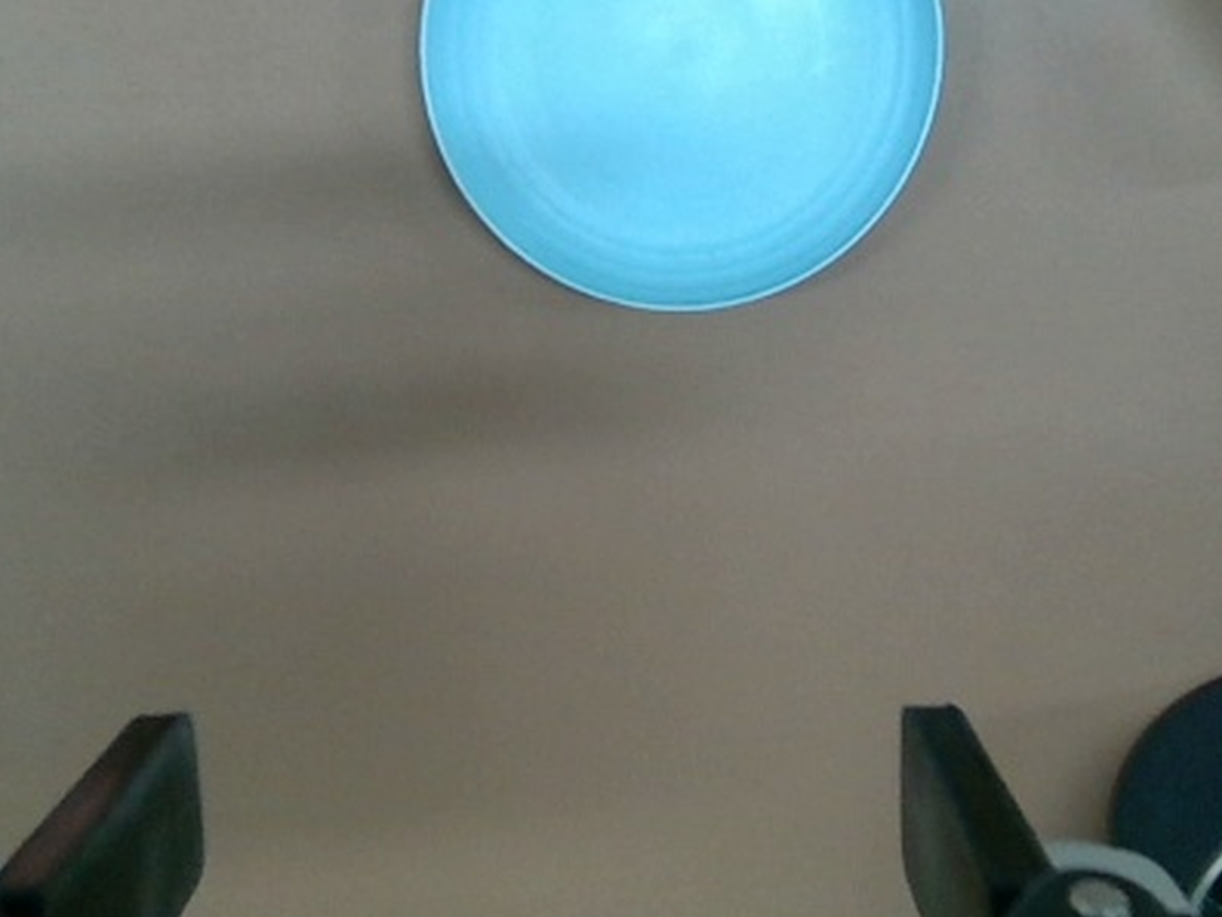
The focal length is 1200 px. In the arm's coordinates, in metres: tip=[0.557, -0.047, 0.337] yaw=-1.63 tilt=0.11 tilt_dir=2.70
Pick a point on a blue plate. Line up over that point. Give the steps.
Blue plate: pixel (684, 44)
Going straight down, the gripper lands at: (629, 265)
Offset right in the image ≈ 0.023 m
Offset up in the image ≈ 0.088 m
Image right, in the arm's axes = (cos(yaw), sin(yaw)) = (cos(-1.63), sin(-1.63)) = (-0.059, -0.998)
Image up, in the arm's axes = (-sin(yaw), cos(yaw)) = (0.998, -0.059)
Move = offset right × image right + offset up × image up = 0.023 × (-0.059, -0.998) + 0.088 × (0.998, -0.059) = (0.086, -0.028) m
Target = tip + move = (0.557, -0.047) + (0.086, -0.028) = (0.643, -0.075) m
Distance to move = √(0.086² + (-0.028)²) = 0.090 m
Lined up before moving (within 0.02 m)? 0.090 ≥ 0.02, so no
